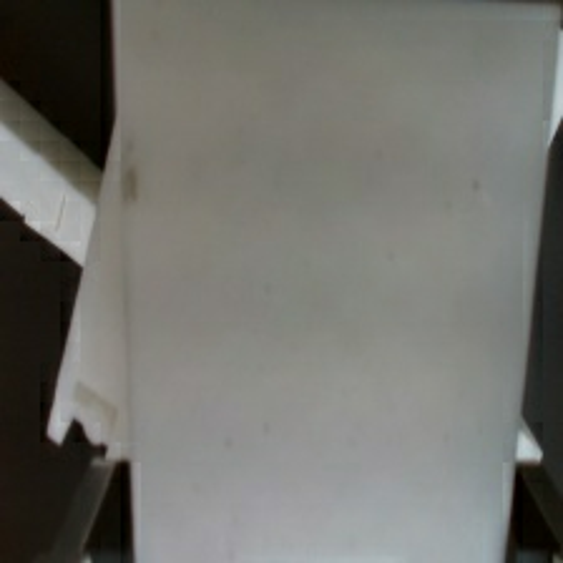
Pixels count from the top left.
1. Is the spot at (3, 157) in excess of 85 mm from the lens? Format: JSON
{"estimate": true}
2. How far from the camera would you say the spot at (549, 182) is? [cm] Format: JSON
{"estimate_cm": 23.1}
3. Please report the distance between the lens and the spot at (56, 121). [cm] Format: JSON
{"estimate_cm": 21.7}
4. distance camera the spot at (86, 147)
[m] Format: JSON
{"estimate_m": 0.220}
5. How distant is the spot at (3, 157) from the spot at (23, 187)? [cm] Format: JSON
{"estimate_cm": 1.2}
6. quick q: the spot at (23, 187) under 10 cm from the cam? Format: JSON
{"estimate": false}
